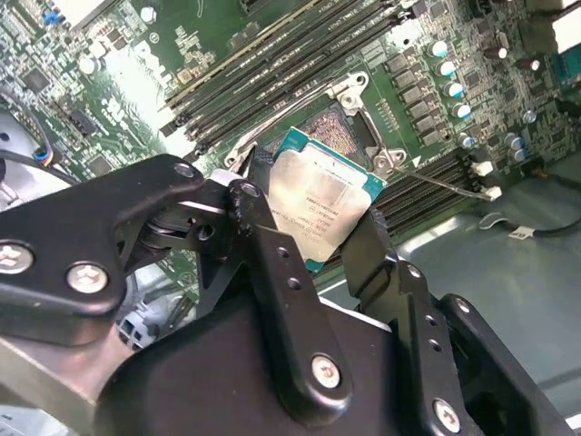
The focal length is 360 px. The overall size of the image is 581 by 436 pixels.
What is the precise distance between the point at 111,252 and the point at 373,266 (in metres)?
0.090

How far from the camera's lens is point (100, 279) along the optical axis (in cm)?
6.3

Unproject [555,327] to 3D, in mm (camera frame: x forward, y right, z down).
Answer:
(167, 125, 53)

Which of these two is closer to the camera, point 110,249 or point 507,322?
point 110,249

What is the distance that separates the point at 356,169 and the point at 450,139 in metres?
0.124

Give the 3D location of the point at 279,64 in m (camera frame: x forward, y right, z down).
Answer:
(0.208, -0.006, -0.088)

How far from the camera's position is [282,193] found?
144mm

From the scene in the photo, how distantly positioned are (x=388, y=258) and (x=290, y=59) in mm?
136

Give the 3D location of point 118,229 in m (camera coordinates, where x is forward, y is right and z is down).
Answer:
(0.079, -0.038, 0.003)

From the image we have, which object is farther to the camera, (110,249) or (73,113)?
(73,113)

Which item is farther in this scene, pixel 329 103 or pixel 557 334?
pixel 329 103

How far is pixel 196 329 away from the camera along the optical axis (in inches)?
2.68

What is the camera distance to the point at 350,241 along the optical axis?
0.153 metres

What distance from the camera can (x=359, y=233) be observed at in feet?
0.487

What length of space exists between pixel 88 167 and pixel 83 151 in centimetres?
1.1

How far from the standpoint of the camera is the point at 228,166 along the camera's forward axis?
237 mm

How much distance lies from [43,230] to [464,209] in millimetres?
257

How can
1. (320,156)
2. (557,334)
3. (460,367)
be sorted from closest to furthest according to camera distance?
(460,367), (320,156), (557,334)

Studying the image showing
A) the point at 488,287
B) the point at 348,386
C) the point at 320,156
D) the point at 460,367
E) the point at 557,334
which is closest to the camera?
the point at 348,386

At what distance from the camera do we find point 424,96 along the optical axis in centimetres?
21.9

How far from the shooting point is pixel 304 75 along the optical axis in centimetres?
21.1

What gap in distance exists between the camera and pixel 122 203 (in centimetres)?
8.3

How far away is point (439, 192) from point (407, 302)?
0.169m
